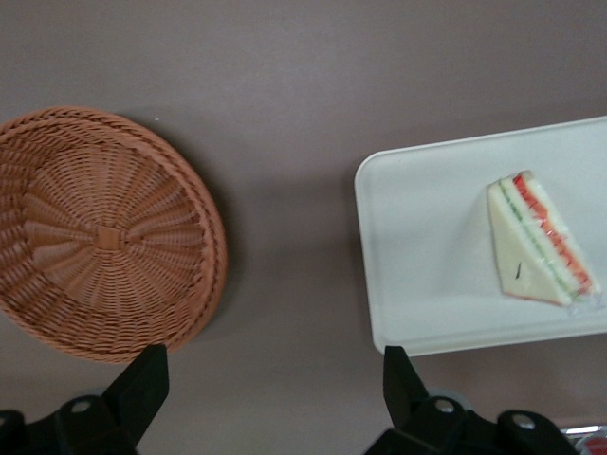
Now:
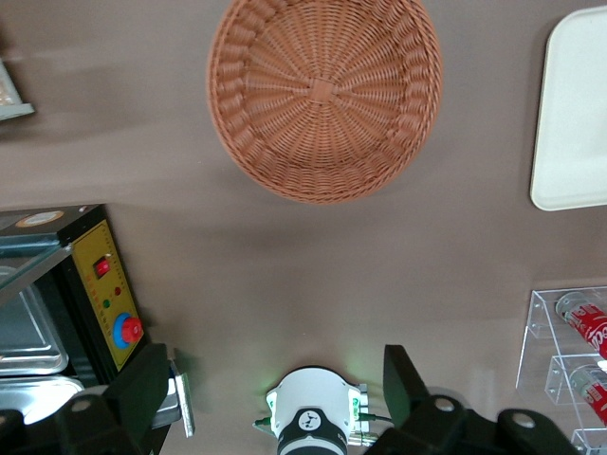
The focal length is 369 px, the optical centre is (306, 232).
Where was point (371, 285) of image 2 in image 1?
[216, 436]
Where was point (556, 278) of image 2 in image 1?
hidden
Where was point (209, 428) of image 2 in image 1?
out of view
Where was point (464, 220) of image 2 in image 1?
[306, 366]
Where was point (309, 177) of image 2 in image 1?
[111, 330]
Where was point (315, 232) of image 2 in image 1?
hidden
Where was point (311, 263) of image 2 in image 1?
hidden
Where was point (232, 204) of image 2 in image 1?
[41, 352]
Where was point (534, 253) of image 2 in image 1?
hidden
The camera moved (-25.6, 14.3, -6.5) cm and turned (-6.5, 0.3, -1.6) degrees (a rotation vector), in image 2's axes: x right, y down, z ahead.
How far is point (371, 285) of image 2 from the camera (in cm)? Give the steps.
Match in image 1: (216, 436)
Lens distortion: small
Without the rotation = (216, 436) rotated by (6.5, -0.3, 1.6) degrees = (214, 382)
Parallax in x = 214 - 371 = -157 px
Pixels from centre = 214 - 306 = -92 px
Depth = (focal length × move right - pixels from centre × move ahead) / parallax = (369 × (-25.6) - (-92) × (-6.5)) / (-157) = (-9446.4 - 598) / (-157) = -10044.4 / (-157) = 64.0 cm
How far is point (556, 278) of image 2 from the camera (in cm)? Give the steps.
Match in image 1: hidden, so can't triangulate
Depth ≈ 61.6 cm
